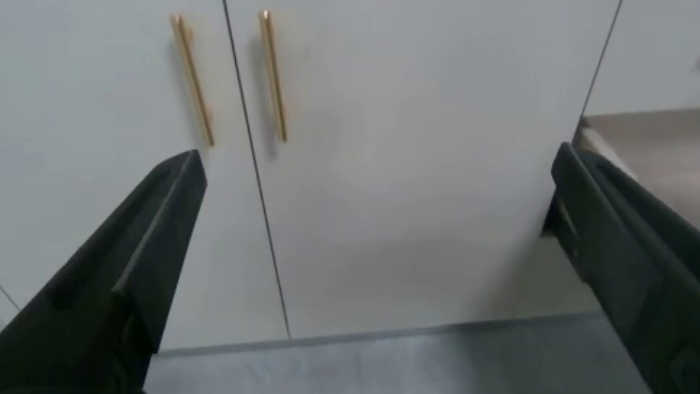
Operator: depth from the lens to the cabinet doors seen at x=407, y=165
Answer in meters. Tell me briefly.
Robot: 0.578 m.
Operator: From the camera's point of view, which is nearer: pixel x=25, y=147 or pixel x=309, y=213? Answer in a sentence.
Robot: I'd say pixel x=25, y=147.
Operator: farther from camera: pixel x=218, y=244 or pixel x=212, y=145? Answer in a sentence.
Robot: The more distant is pixel x=218, y=244.
